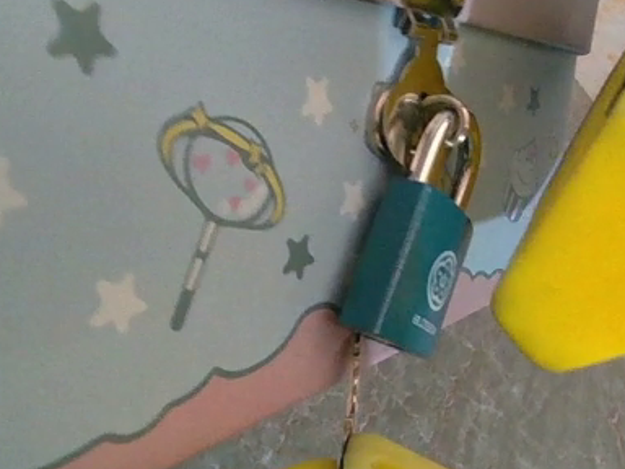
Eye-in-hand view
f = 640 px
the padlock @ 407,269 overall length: 4 centimeters
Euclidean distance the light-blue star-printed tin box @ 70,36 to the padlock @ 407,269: 5 centimeters
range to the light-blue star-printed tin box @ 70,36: 6 centimeters
